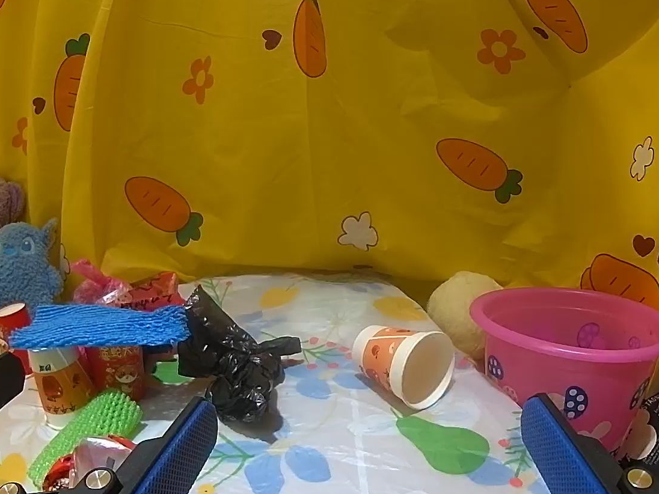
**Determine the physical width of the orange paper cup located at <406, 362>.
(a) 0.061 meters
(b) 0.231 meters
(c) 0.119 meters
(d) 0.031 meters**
a

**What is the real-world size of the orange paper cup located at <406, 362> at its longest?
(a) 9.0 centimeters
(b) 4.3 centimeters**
a

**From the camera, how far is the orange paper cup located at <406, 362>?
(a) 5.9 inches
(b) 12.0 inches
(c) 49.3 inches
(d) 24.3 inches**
b

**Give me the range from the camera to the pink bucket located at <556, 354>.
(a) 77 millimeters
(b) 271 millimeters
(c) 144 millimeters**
b

